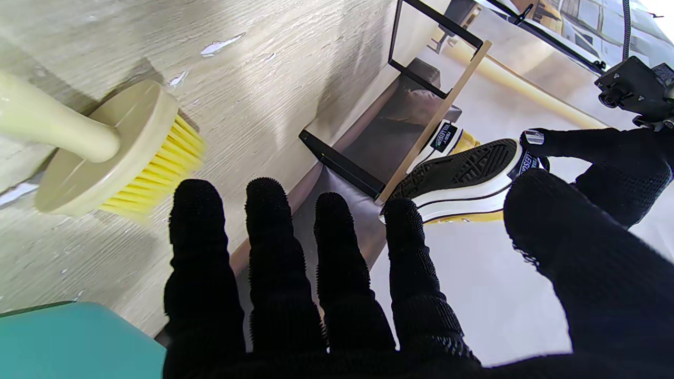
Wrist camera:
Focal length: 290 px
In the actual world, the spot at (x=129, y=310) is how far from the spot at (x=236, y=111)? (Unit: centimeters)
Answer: 24.8 cm
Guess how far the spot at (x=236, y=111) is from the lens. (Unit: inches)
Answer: 10.6 in
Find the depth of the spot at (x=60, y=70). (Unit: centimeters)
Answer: 12.8 cm
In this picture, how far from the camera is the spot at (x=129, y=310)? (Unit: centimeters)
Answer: 31.1 cm
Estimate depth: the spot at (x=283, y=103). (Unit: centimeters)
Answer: 34.4 cm
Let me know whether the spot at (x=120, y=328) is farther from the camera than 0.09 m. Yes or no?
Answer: yes
